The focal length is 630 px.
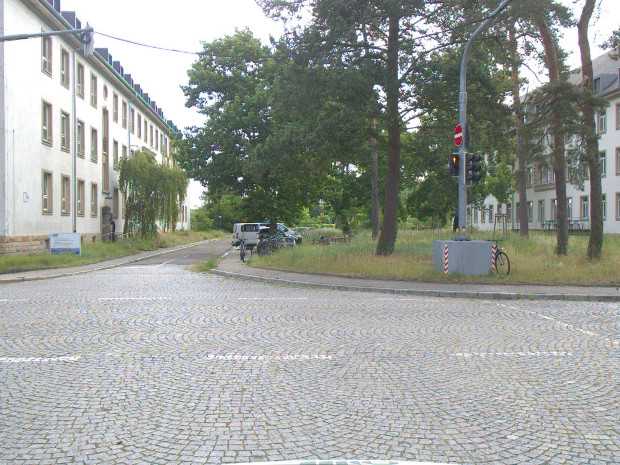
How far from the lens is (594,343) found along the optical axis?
8.34 m

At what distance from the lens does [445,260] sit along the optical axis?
56.6 ft

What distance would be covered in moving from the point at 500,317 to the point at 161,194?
128 feet

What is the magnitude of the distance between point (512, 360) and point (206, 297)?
8.02m

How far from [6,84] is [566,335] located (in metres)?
26.5

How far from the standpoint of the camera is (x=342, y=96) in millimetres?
25283

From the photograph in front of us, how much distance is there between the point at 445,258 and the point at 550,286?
2.84 meters

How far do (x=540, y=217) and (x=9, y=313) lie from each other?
62.1m

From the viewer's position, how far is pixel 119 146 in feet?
160

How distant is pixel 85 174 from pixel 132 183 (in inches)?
359

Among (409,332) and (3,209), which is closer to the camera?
(409,332)

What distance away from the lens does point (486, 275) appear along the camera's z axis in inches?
678

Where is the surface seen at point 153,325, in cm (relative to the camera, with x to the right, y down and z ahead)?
(-244, 137, 977)

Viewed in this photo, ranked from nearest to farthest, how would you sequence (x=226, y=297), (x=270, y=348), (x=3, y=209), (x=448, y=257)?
(x=270, y=348)
(x=226, y=297)
(x=448, y=257)
(x=3, y=209)

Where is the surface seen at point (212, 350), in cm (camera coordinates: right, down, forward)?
(-121, 141, 783)

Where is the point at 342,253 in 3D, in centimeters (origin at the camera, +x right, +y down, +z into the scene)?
(129, 79, 2492)

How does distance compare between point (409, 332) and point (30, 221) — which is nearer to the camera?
point (409, 332)

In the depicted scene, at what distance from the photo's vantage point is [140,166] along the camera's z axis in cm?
4647

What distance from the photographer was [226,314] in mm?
10951

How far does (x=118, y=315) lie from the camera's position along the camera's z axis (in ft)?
36.1

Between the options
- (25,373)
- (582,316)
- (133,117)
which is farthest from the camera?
(133,117)

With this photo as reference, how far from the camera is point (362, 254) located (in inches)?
977

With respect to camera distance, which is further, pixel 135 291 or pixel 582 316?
pixel 135 291
